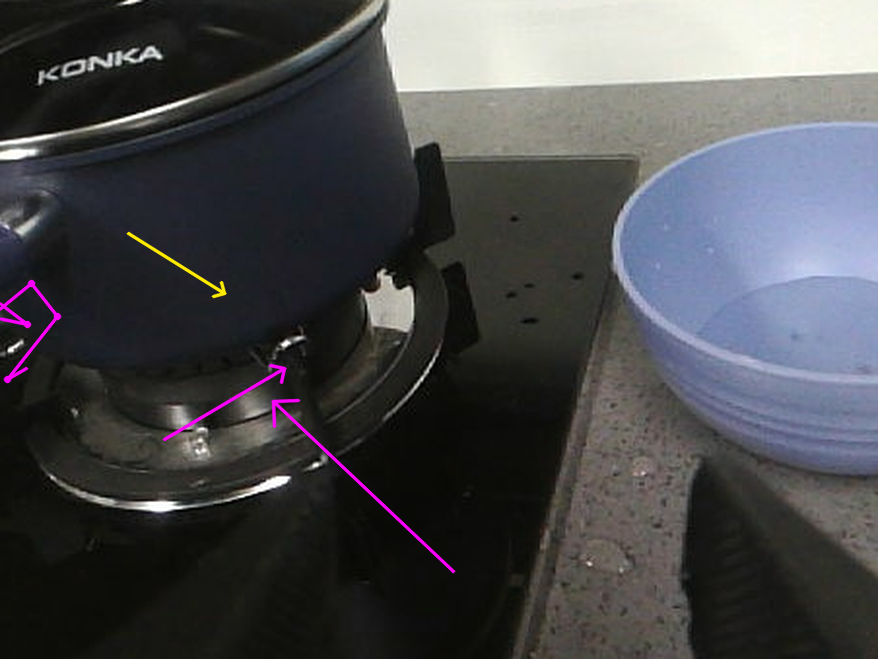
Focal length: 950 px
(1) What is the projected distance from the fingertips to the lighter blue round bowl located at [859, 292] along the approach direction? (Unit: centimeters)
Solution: About 24.8 centimeters, forward only.
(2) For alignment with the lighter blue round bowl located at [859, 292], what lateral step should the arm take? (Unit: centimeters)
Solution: 13.8 centimeters right, more or less.
